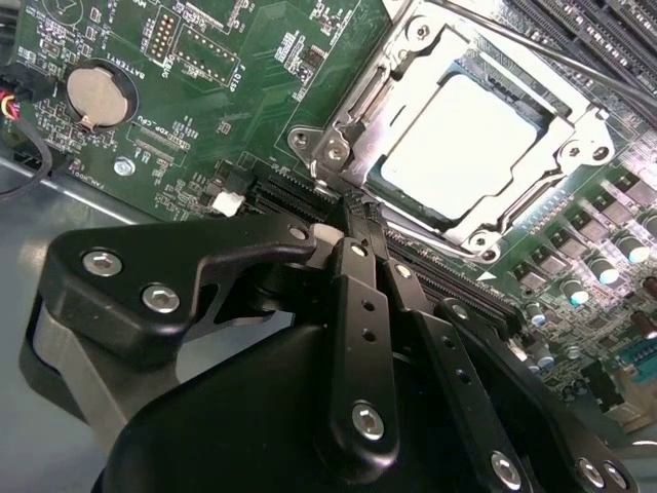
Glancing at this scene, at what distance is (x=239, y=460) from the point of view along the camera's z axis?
0.06m

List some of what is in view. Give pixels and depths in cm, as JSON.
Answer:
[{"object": "cpu cover", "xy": [575, 138], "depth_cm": 14.0}]

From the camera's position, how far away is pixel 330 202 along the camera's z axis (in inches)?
6.40

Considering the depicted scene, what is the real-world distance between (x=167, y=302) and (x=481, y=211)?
12.4 centimetres

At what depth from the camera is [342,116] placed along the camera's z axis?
0.450ft

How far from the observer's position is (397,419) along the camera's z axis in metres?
0.07

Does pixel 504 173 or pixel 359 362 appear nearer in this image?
pixel 359 362

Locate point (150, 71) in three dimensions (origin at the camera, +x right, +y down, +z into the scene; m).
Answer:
(-0.059, -0.058, 0.136)

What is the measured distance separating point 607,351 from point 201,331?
0.695 feet

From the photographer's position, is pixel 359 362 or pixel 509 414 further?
pixel 509 414

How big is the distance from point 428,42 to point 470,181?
0.05 m

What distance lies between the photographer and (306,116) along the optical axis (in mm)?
143

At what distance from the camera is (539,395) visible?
0.09 m

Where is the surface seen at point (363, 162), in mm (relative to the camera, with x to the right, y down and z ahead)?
(13, -29, 145)

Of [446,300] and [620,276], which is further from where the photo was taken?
[620,276]

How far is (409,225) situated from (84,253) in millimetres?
122

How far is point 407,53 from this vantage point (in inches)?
4.93

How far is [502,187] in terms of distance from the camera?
5.91 inches
